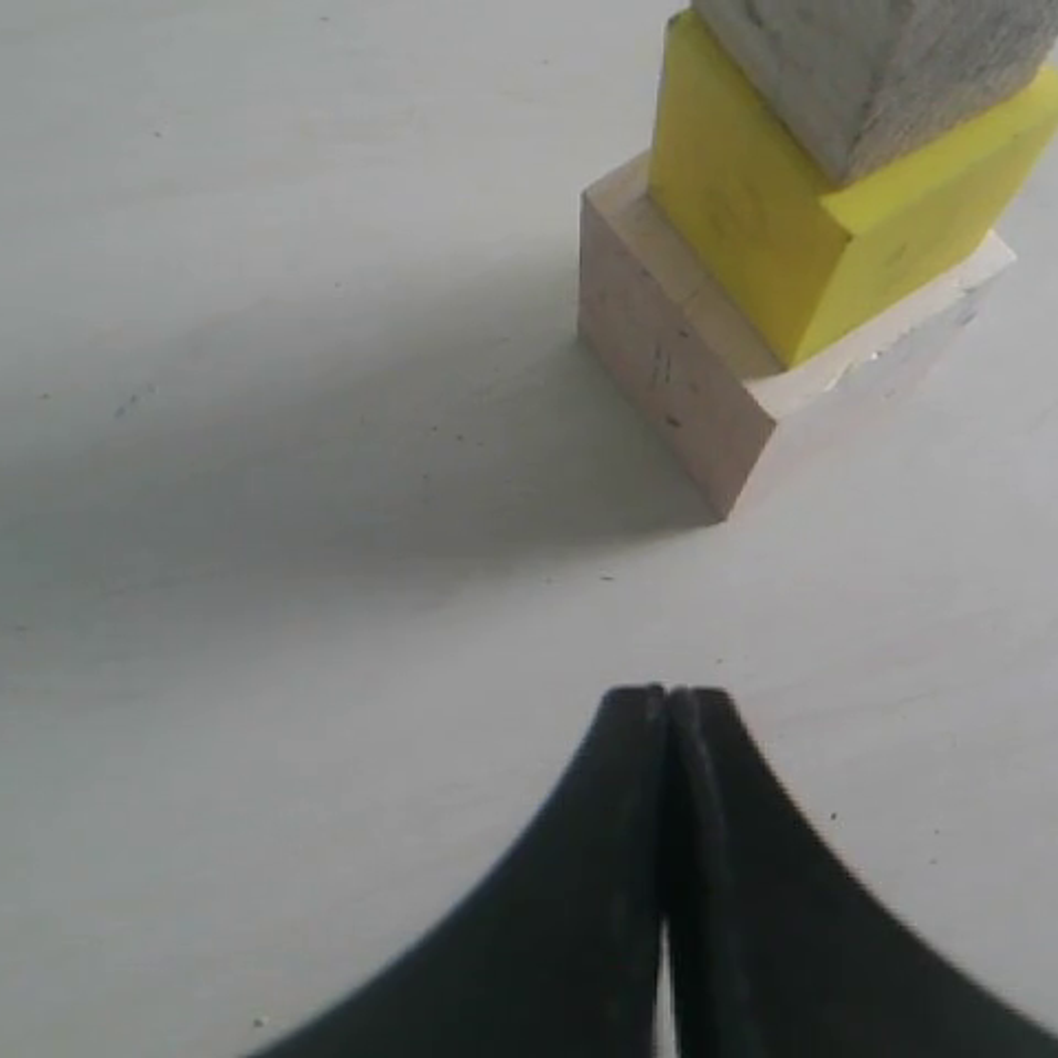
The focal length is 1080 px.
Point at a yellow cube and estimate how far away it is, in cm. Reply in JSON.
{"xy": [810, 254], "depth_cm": 21.8}
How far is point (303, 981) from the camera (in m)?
0.27
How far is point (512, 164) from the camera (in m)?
0.36
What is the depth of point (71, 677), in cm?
29.4
